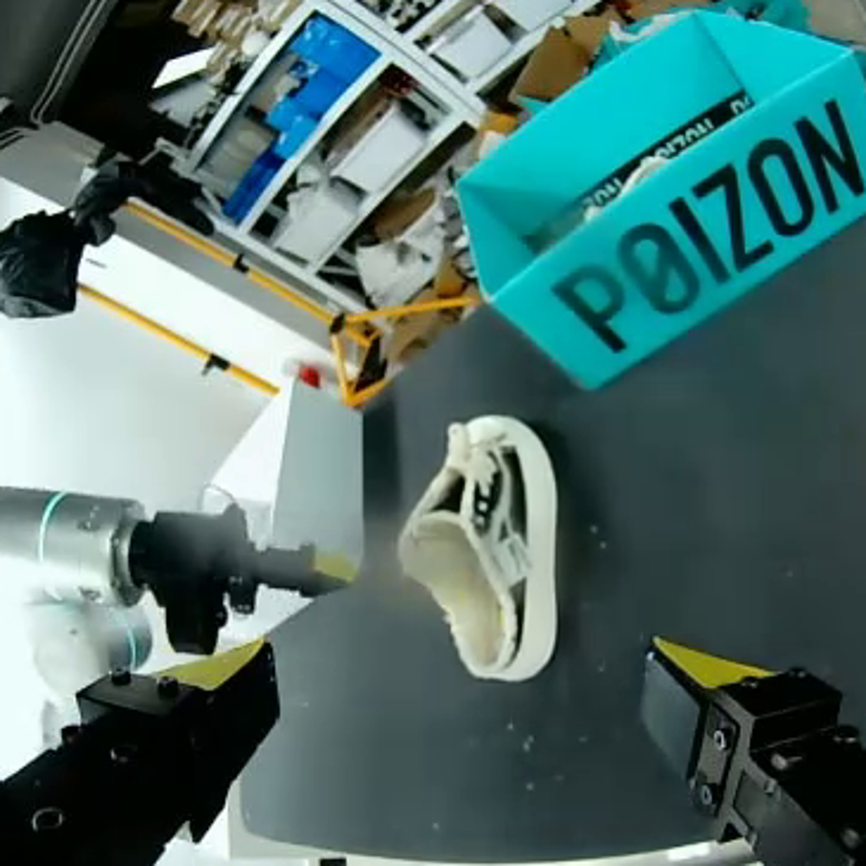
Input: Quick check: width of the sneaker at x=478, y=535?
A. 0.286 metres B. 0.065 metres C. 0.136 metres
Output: C
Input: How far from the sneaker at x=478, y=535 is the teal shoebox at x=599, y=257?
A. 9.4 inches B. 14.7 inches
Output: A
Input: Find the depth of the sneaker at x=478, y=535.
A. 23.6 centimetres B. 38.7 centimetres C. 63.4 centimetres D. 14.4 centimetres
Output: B
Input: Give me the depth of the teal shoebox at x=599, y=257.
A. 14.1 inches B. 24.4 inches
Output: A
